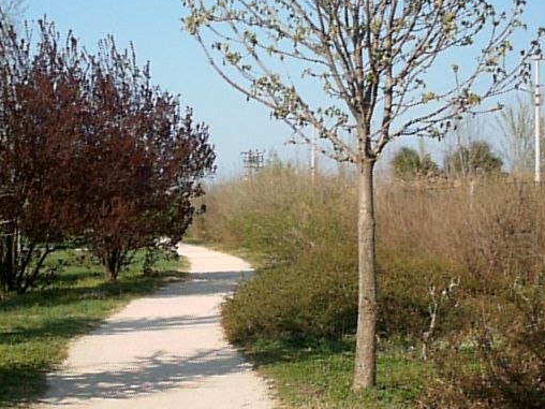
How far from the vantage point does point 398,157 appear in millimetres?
38519

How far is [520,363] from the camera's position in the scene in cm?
716

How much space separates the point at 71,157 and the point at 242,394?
38.8 feet

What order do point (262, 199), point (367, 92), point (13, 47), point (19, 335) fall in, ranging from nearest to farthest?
point (367, 92)
point (19, 335)
point (13, 47)
point (262, 199)

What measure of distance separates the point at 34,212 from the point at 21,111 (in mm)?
2220

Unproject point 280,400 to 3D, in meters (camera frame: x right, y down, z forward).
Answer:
(0.08, 2.01, 10.03)

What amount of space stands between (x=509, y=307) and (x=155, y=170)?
52.8 ft

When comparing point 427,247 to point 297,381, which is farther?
point 427,247

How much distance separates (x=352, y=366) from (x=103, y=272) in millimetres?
18211

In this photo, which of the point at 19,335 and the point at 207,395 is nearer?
the point at 207,395

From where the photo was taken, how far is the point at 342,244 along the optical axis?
1703 centimetres

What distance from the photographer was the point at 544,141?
97.2 feet

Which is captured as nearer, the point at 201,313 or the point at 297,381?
the point at 297,381

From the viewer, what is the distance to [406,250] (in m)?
17.4

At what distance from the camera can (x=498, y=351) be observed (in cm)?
746

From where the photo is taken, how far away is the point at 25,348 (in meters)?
13.9

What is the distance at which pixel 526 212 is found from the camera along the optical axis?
54.0 ft

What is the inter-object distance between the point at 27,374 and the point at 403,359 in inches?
183

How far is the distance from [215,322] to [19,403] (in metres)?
7.07

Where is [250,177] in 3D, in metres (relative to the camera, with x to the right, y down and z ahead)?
(-0.93, -1.13, 40.74)

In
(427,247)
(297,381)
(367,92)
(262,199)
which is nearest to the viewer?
(367,92)

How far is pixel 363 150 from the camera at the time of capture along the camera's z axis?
9350mm

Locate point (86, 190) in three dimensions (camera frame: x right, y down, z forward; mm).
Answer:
(-4154, -311, 21425)
